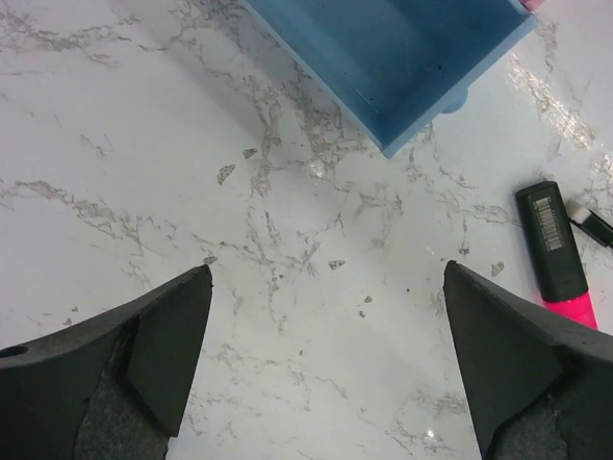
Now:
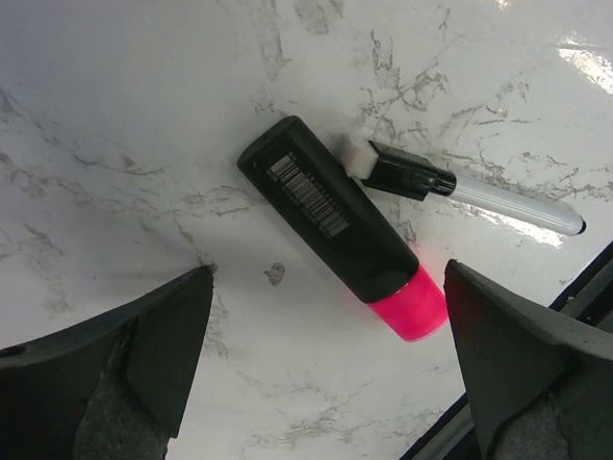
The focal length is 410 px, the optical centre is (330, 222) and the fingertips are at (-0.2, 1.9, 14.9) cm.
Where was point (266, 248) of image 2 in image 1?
[500, 250]
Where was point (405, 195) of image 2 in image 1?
[597, 240]
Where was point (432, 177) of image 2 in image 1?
out of view
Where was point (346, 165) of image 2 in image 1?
[569, 214]
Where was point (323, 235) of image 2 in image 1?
[546, 247]
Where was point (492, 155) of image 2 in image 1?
out of view
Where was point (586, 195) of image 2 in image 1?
out of view
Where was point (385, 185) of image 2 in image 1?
[589, 230]
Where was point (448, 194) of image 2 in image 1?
out of view
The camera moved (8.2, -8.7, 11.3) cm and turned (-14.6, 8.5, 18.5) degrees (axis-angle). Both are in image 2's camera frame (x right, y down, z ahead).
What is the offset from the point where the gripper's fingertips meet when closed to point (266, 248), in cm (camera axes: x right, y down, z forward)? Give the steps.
Match in image 1: (500, 250)
Lens distortion: small
Corrected for the turn = (500, 250) rotated by (14.6, -8.5, -18.5) degrees = (420, 102)
Shift in x = 420 − 266 = 154 px
Pixels from centre = 420 − 330 = 90 px
Depth = (focal length × move right − pixels from centre × move ahead) / shift = (410 × 8.2 − 90 × 11.3) / 154 = (3362 − 1017) / 154 = 2345 / 154 = 15.2 cm
Right of the camera = (x − centre x) × depth / focal length = (266 − 330) × 15.2 / 410 = -2.4 cm
Down from the camera = (y − centre y) × depth / focal length = (248 − 222) × 15.2 / 410 = 1.0 cm
From the fingertips = (right, down, depth) − fingertips = (-2.4, 1.0, 15.2) − (-0.2, 1.9, 14.9) = (-2.2, -0.9, 0.3) cm
Would the fingertips close on that exact spot? maybe
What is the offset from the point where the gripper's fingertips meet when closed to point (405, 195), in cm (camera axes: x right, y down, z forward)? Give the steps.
Match in image 1: (597, 240)
Lens distortion: small
Corrected for the turn = (597, 240) rotated by (14.6, -8.5, -18.5) degrees = (504, 64)
Shift in y = 64 − 195 = -131 px
Pixels from centre = 64 − 222 = -158 px
Depth = (focal length × move down − pixels from centre × move ahead) / shift = (410 × (-8.7) − (-158) × 11.3) / (-131) = (-3567 − (-1785.4)) / (-131) = -1781.6 / (-131) = 13.6 cm
Right of the camera = (x − centre x) × depth / focal length = (405 − 330) × 13.6 / 410 = 2.5 cm
Down from the camera = (y − centre y) × depth / focal length = (195 − 222) × 13.6 / 410 = -0.9 cm
From the fingertips = (right, down, depth) − fingertips = (2.5, -0.9, 13.6) − (-0.2, 1.9, 14.9) = (2.7, -2.8, -1.3) cm
Would the fingertips close on that exact spot? no
